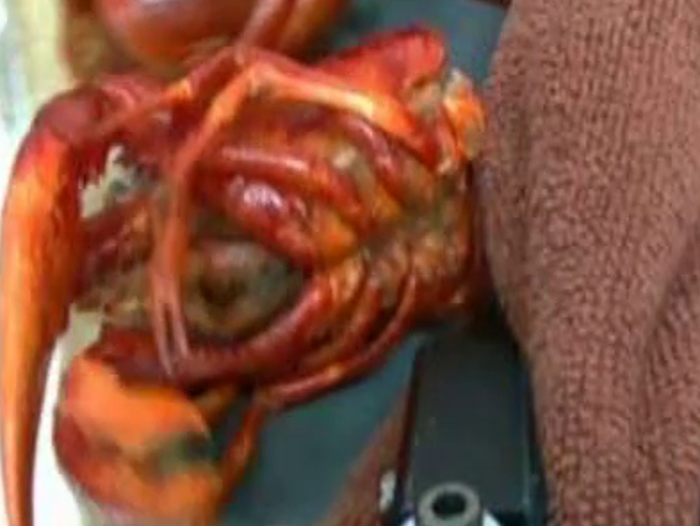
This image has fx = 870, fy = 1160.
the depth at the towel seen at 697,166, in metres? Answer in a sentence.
Looking through the camera, the towel seen at 697,166 is about 0.107 metres away.
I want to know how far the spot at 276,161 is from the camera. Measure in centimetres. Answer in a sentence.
The spot at 276,161 sits 12.6 centimetres from the camera.
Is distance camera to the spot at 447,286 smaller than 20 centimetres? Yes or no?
yes
